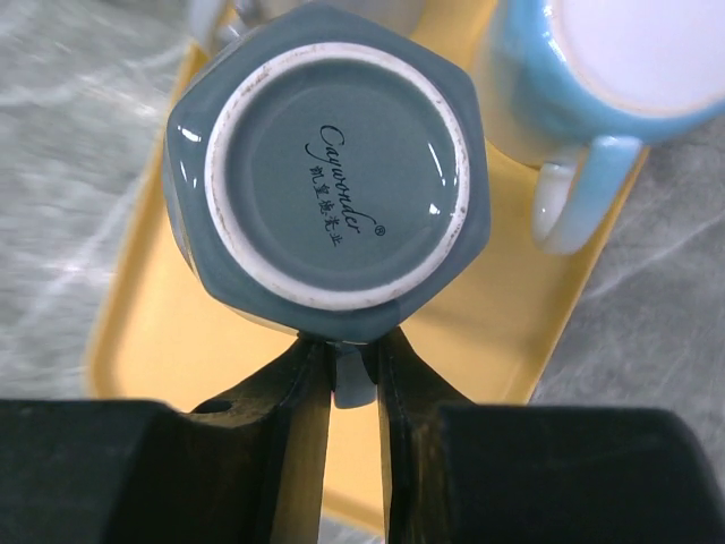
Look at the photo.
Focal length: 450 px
ok so the spot at column 53, row 156 and the spot at column 694, row 494, which one is further away from the camera in this shot The spot at column 53, row 156.
Checking: how far is the spot at column 510, row 146 from my camera right now? Answer in centimetres. Write numbers in words. Twenty-one centimetres.
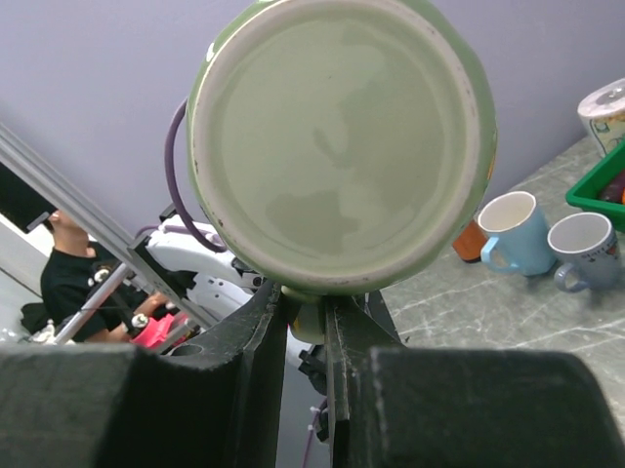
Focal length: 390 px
ok so the spot at column 181, row 396 and the spot at column 589, row 154, which one is further away from the camera in this shot The spot at column 589, row 154.
Checking: how far is the spot at column 499, row 337 from my camera right now? Answer in centimetres. Write numbers in words. Fifty-four centimetres.
